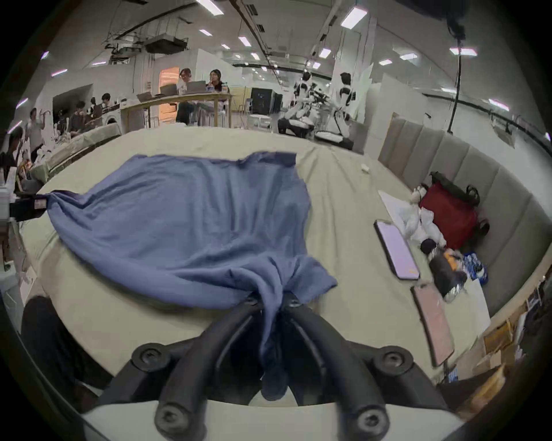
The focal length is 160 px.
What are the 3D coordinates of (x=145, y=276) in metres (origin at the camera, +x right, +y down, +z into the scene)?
(-0.136, 0.058, 0.128)

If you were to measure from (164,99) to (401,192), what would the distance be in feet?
7.86

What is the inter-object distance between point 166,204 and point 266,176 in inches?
8.84

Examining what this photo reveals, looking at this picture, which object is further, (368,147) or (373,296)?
(368,147)

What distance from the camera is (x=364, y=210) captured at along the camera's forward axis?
386mm

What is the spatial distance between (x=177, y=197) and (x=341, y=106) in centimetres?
285.6

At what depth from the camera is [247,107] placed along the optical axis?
6143 millimetres

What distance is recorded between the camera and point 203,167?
39.9 centimetres

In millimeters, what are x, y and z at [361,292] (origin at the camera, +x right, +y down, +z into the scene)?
(128, 107, 209)

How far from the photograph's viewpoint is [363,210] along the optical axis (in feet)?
1.25

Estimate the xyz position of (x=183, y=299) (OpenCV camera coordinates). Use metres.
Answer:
(-0.089, 0.076, 0.129)

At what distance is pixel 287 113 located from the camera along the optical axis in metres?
3.11

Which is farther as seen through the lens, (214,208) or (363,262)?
(214,208)

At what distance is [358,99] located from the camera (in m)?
2.46

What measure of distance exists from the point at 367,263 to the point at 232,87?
27.662ft

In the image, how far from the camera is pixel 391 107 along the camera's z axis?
1913mm

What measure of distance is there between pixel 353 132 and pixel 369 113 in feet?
1.98

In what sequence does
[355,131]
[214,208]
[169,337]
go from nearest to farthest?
[169,337] < [214,208] < [355,131]

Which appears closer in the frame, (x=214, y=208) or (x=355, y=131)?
(x=214, y=208)

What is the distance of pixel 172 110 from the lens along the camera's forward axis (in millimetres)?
5439

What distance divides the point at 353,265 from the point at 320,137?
2800mm

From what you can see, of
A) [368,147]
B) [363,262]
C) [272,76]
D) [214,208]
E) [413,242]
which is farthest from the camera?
[272,76]

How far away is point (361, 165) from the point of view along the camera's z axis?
0.72 m
